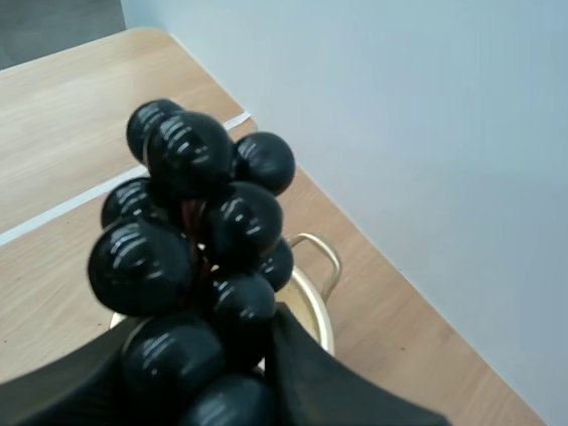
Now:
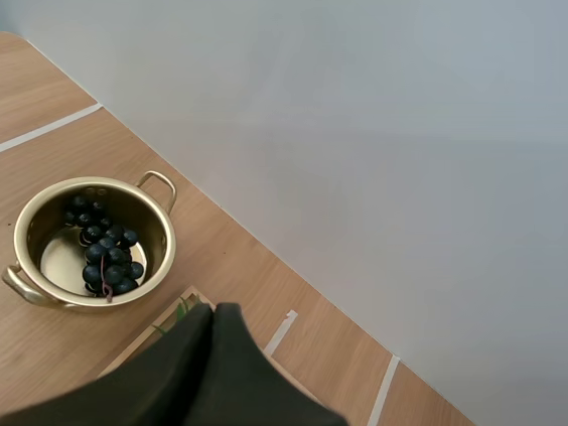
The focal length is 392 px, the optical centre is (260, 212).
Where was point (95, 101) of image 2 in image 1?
[241, 109]
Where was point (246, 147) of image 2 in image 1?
[461, 200]
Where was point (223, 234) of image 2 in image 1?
[401, 314]
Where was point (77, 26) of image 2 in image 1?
[224, 14]
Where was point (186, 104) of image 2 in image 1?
[366, 123]
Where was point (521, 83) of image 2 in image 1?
out of view
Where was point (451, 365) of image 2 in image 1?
out of view
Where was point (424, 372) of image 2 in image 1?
out of view
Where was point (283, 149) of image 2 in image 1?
[542, 217]
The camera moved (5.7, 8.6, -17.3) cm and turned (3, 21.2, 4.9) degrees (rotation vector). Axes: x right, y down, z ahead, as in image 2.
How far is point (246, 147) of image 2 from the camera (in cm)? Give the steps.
In image 1: (461, 200)
Lens distortion: small
With the camera's turn undone = (461, 200) rotated by (-3, -21.2, -4.9) degrees = (300, 211)
Parallax in y = 211 - 147 = 64 px
Pixels from centre = 211 - 212 = -1 px
Depth = (focal length × move down - pixels from centre × move ahead) / parallax = (392 × 8.6 - (-1) × (-17.3)) / 64 = (3371.2 - 17.3) / 64 = 3353.9 / 64 = 52.4 cm
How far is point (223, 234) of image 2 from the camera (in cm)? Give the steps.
In image 1: (401, 314)
Lens distortion: small
With the camera's turn undone = (401, 314) rotated by (-3, -21.2, -4.9) degrees = (260, 323)
Parallax in y = 323 - 234 = 89 px
Pixels from centre = 323 - 212 = 111 px
Depth = (focal length × move down - pixels from centre × move ahead) / parallax = (392 × 8.6 - 111 × (-17.3)) / 89 = (3371.2 - (-1920.3)) / 89 = 5291.5 / 89 = 59.5 cm
